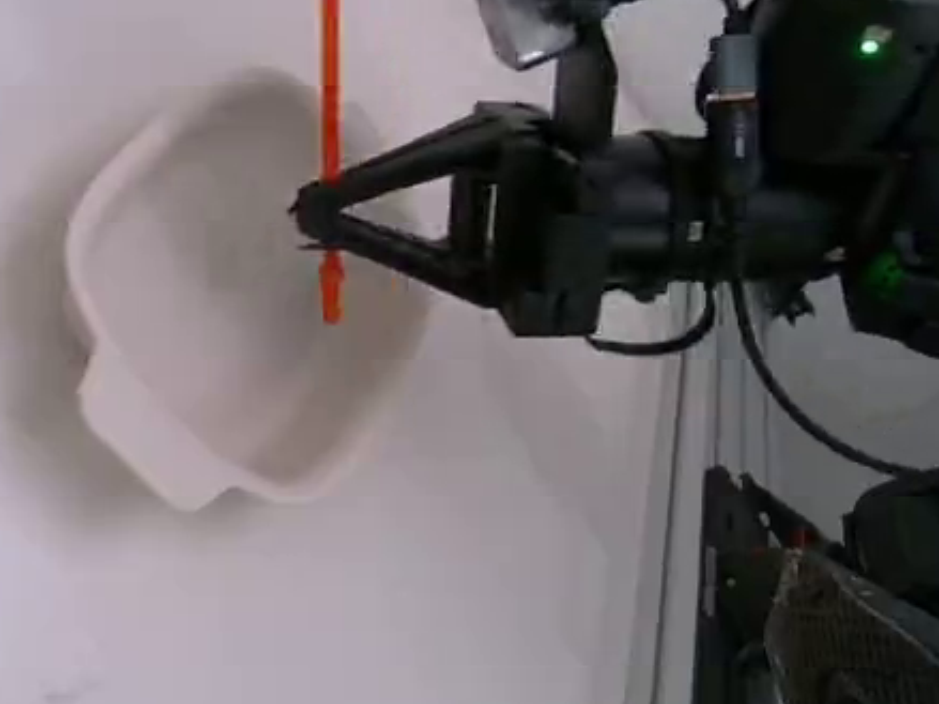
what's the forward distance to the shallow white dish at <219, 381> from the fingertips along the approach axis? 0.223 m
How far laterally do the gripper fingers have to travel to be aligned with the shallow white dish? Left by 0.059 m
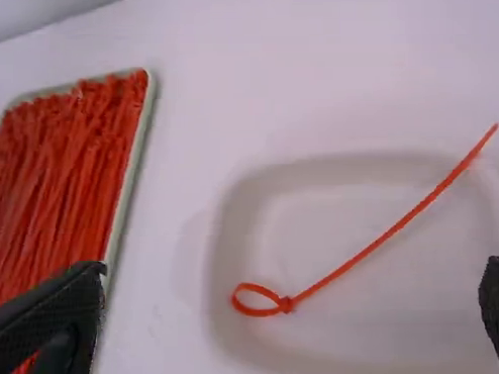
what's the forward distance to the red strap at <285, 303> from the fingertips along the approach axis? 0.120 m
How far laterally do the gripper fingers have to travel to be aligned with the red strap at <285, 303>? Left by 0.006 m
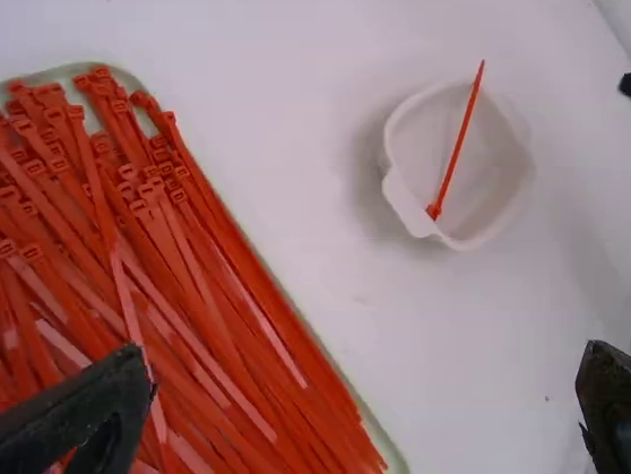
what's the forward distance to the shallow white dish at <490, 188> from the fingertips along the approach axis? 0.366 m
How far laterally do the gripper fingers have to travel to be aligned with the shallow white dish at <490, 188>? Right by 0.137 m
